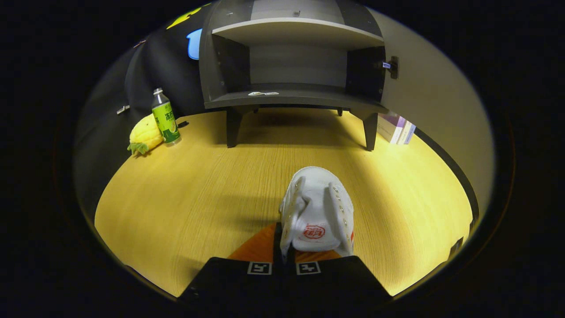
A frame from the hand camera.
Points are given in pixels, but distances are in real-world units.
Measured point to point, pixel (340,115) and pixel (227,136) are 0.371 meters apart.
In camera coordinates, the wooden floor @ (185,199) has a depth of 0.197 meters.
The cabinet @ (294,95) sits 0.222 meters from the camera.
